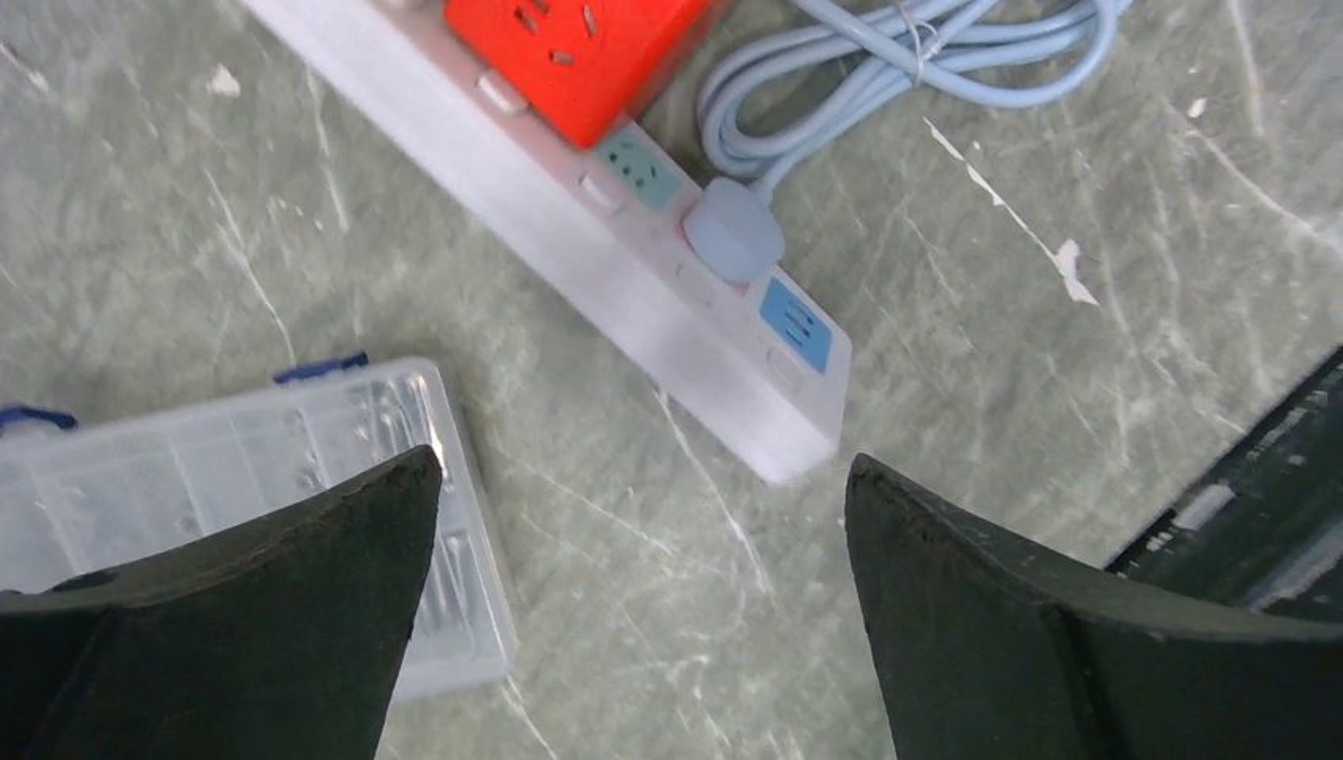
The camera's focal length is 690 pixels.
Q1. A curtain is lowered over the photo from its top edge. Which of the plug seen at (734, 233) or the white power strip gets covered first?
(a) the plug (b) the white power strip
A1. a

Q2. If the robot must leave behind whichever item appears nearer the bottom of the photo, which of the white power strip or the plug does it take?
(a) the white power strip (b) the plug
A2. b

